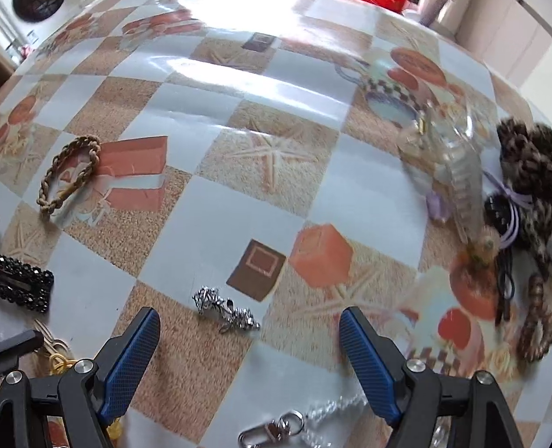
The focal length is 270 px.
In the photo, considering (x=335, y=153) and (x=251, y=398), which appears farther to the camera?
(x=335, y=153)

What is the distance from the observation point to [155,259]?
0.412 ft

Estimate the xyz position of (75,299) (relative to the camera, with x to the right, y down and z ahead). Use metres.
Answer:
(-0.110, 0.041, 0.115)

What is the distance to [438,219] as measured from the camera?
0.138 meters

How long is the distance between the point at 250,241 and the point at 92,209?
0.320 feet

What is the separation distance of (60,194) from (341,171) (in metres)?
0.170

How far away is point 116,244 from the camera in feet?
0.418

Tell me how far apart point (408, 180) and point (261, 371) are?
13.1 centimetres

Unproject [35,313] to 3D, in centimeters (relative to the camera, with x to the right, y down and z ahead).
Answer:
(-14.6, 5.3, 10.9)

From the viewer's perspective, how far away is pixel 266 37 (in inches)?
7.21

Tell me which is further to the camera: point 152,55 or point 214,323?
point 152,55

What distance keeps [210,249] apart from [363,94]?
144 millimetres

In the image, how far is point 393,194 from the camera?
0.467 feet

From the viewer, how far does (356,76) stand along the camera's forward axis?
0.560 ft

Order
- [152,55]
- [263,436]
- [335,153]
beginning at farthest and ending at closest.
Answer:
[152,55] > [335,153] > [263,436]

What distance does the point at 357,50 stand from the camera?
0.179 m

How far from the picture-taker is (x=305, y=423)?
0.329 feet

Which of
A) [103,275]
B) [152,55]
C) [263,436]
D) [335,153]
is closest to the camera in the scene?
[263,436]

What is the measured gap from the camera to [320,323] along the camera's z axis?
118mm

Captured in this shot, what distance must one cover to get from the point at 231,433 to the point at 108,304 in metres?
0.090

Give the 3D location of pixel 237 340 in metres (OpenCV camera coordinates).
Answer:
(-0.017, 0.053, 0.114)

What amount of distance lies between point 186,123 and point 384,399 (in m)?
0.172

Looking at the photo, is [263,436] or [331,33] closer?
[263,436]
